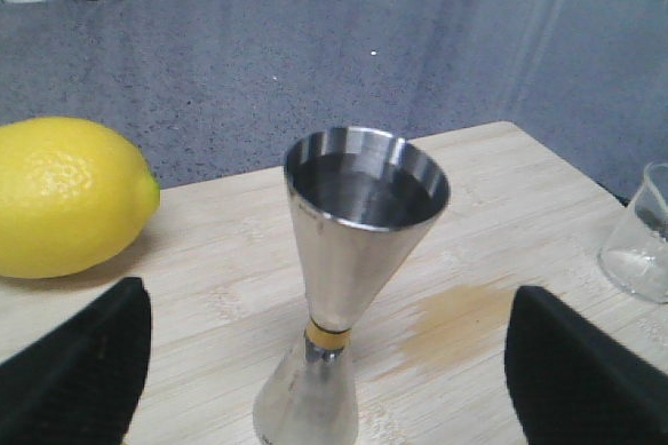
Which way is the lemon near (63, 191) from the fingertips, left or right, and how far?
Left 10.2 cm.
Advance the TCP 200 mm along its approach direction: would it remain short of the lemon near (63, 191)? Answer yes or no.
No.
